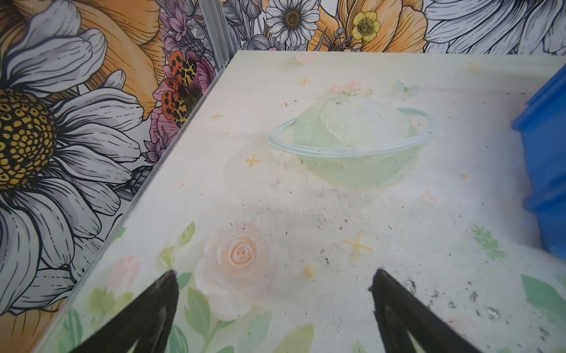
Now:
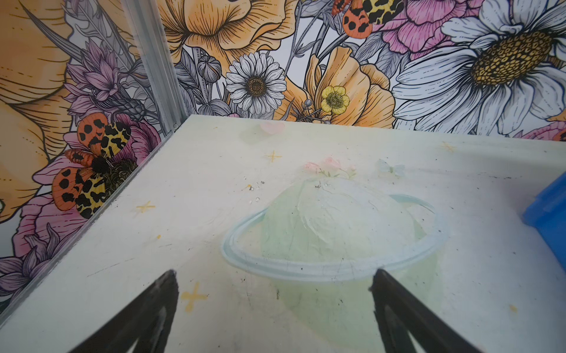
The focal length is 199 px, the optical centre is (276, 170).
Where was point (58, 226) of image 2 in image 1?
[166, 129]
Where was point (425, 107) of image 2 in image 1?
[460, 27]
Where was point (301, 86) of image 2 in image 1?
[333, 14]
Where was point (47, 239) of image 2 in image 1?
[163, 136]
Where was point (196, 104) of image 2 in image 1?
[241, 41]
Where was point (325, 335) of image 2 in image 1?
[328, 180]
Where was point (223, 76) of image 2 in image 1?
[263, 11]
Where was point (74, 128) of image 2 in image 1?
[167, 62]
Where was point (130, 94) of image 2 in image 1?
[194, 34]
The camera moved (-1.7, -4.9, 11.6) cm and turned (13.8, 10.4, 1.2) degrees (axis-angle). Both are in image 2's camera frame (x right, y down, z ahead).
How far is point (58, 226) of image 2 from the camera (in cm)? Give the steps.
Match in image 1: (166, 129)
Lens distortion: small
With the camera's turn undone = (166, 129) rotated by (-13.8, -10.4, -1.2) degrees = (115, 178)
Shift in x = 115 − 58 = 57 px
Pixels from centre = 115 − 276 = -161 px
Depth = (focal length × move right − pixels from centre × move ahead) / shift = (199 × (-1.7) − (-161) × 11.6) / 57 = (-338.3 − (-1867.6)) / 57 = 1529.3 / 57 = 26.8 cm
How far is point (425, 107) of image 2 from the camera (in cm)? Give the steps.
Match in image 1: (460, 27)
Lens distortion: small, but non-square pixels can throw off triangulation
Depth by eye ≈ 40.5 cm
